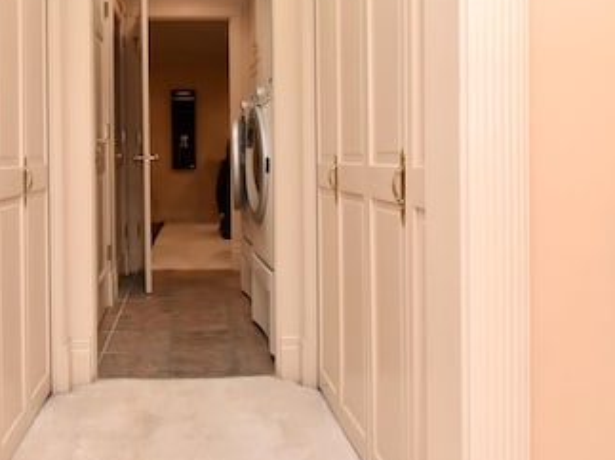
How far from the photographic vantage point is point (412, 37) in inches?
51.7

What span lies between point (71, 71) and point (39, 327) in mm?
1050

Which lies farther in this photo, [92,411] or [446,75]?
[92,411]

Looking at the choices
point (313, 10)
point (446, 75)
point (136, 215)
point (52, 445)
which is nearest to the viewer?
point (446, 75)

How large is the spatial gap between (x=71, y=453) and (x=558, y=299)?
5.00 feet

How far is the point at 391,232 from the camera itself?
1.53 metres

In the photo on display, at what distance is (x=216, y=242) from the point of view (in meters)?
6.63

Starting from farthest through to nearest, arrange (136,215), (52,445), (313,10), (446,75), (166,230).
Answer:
(166,230) → (136,215) → (313,10) → (52,445) → (446,75)

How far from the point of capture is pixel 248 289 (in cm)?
398

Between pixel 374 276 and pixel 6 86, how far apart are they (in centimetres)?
123

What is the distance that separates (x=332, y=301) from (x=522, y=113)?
1353 mm

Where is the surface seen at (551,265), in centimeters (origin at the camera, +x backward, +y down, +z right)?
(-106, 5, 39)

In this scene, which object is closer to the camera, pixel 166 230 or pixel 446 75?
pixel 446 75

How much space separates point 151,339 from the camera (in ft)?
9.99

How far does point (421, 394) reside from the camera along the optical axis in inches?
55.2

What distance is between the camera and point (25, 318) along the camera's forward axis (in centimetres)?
186

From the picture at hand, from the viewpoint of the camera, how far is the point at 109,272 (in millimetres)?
3445

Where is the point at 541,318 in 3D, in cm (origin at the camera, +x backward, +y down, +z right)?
(-107, 14, 37)

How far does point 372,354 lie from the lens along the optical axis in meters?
1.74

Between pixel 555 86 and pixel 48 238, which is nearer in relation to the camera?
pixel 555 86

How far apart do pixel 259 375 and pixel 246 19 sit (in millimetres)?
3345

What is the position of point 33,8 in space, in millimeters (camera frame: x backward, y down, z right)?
(-1862, -808, -998)

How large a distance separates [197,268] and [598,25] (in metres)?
4.34
